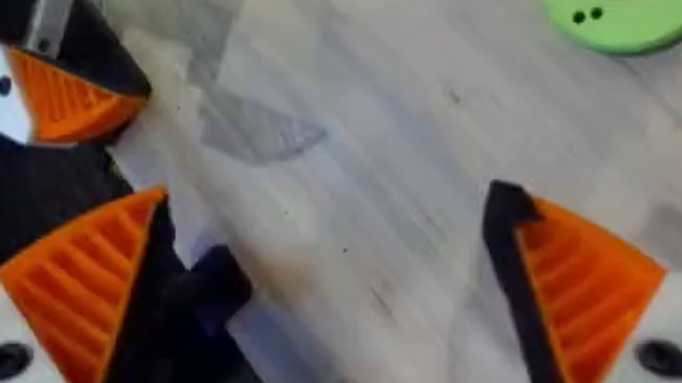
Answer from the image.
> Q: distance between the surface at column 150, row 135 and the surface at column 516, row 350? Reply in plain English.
The direct distance between the surface at column 150, row 135 and the surface at column 516, row 350 works out to 31.4 centimetres.
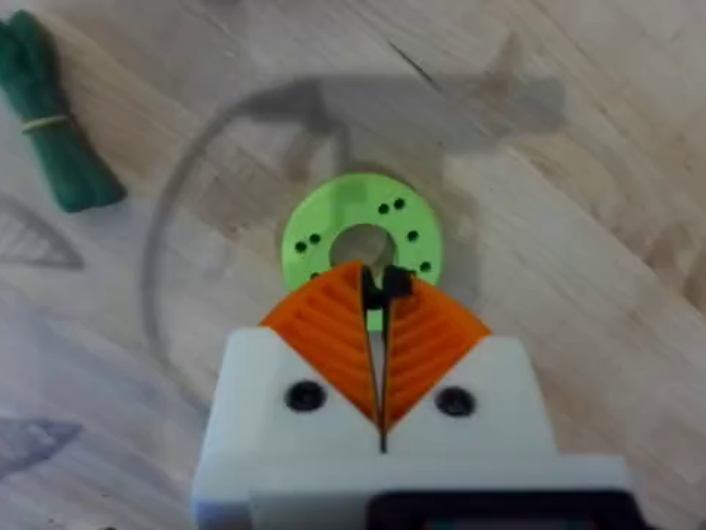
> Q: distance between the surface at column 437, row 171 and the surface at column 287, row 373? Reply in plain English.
The direct distance between the surface at column 437, row 171 and the surface at column 287, row 373 works out to 18.5 centimetres.
